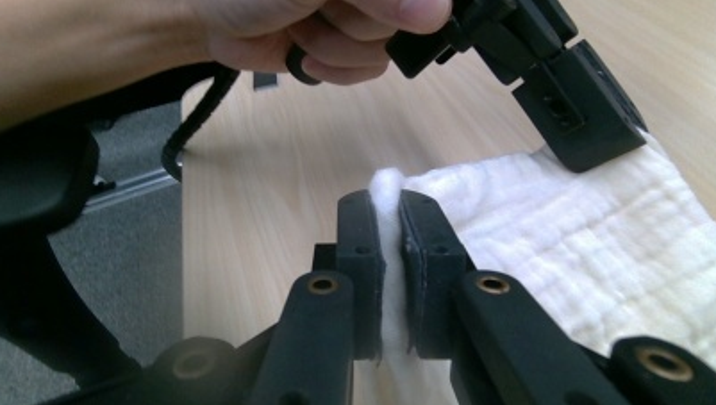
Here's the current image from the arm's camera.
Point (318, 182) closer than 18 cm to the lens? No
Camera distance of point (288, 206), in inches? 9.3 in
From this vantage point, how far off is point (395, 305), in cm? 8.8 cm
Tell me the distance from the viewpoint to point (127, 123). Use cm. 145.6 cm
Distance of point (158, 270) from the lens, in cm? 103.1 cm
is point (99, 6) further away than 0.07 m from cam Yes
